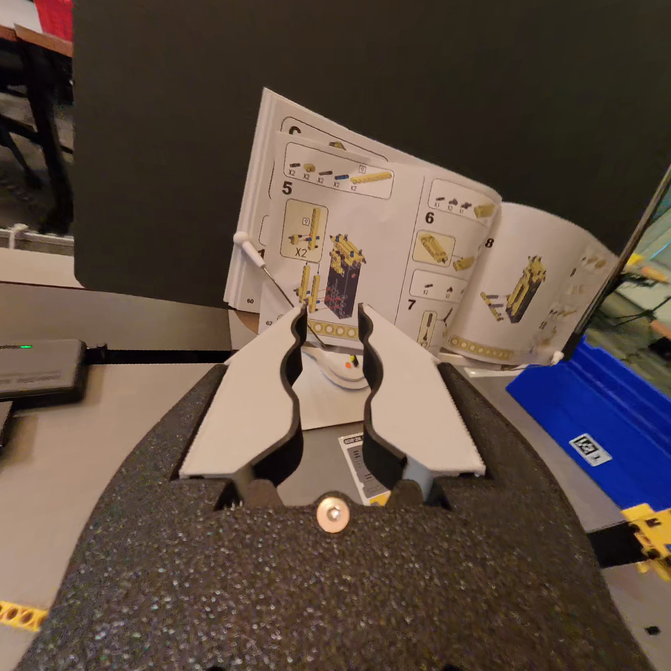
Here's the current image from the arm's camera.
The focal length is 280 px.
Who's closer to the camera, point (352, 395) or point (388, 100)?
Point (388, 100).
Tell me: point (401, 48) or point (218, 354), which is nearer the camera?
Point (401, 48).
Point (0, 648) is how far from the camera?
~151 millimeters.
